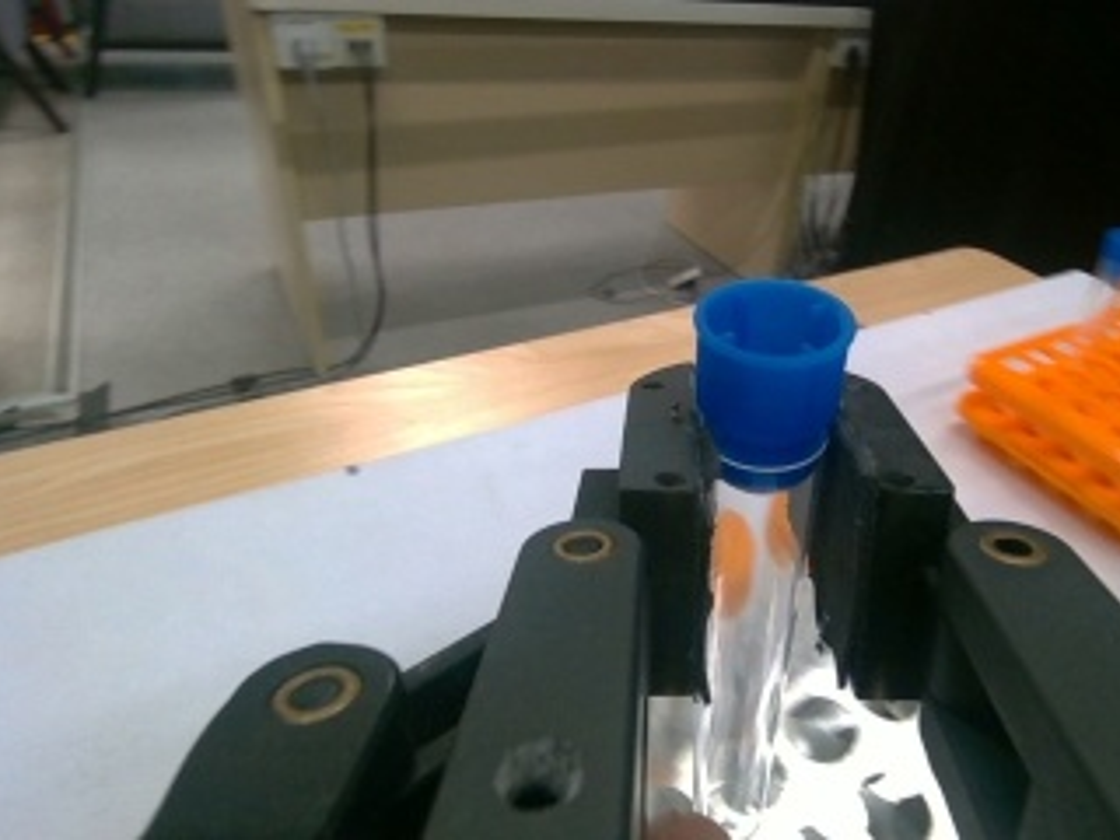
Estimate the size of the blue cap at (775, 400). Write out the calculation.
Real size ≈ 2.6 cm
Edge pixels: (775, 281), (775, 488)
Apparent size = 488 - 281 = 207 px
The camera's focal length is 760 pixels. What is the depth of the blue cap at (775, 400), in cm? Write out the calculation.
Depth = focal length × real size / apparent size = 760 × 2.6 / 207 = 9.5 cm
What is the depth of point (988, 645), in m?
0.066
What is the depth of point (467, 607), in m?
0.291
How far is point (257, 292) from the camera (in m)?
1.862
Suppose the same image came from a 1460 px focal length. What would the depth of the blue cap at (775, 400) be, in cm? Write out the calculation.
Depth = focal length × real size / apparent size = 1460 × 2.6 / 207 = 18.3 cm
